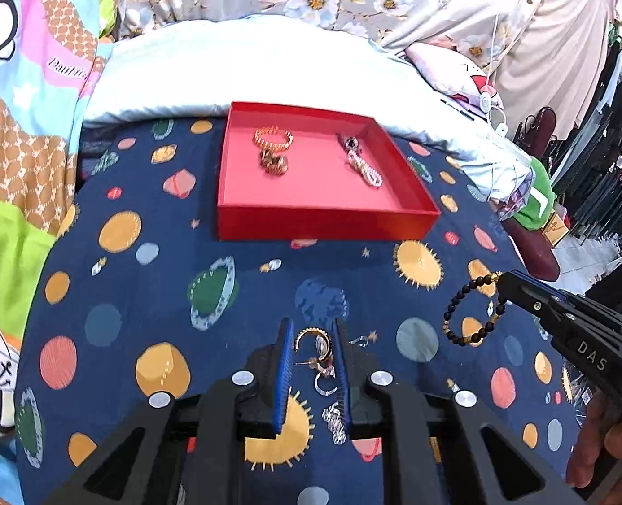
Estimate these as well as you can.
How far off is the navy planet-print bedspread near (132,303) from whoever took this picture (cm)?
Approx. 20.6 cm.

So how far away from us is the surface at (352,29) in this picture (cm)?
Approx. 91.1 cm.

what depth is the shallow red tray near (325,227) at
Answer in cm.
Approx. 27.8 cm.

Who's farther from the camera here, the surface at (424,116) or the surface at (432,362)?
The surface at (424,116).

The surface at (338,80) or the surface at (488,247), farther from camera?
The surface at (338,80).

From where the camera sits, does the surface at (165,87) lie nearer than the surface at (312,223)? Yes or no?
No.

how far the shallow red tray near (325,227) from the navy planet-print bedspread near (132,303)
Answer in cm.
Approx. 20.1 cm.

